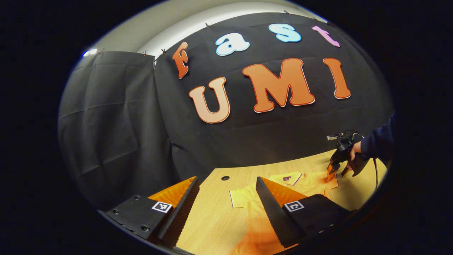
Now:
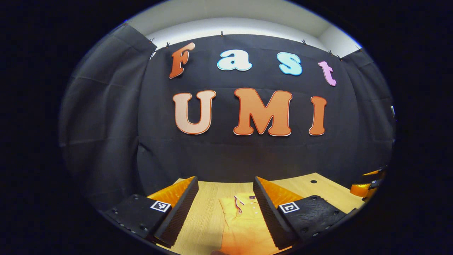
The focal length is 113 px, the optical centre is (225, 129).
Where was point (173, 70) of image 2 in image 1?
[179, 70]
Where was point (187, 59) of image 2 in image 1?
[186, 57]
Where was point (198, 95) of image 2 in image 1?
[210, 85]
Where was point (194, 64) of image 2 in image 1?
[196, 59]
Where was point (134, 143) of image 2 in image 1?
[167, 145]
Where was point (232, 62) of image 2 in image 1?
[229, 46]
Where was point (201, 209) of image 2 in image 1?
[234, 194]
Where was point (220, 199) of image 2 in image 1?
[254, 182]
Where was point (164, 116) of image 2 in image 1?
[187, 113]
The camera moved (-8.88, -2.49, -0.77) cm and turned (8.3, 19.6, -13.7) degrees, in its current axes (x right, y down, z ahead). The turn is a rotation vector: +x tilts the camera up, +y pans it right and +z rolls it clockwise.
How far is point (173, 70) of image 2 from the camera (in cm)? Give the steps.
Match in image 1: (179, 70)
Lens distortion: too large to triangulate
Estimated depth ~ 67.0 cm
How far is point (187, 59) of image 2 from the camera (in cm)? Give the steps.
Match in image 1: (186, 57)
Lens distortion: too large to triangulate
Estimated depth ~ 65.7 cm
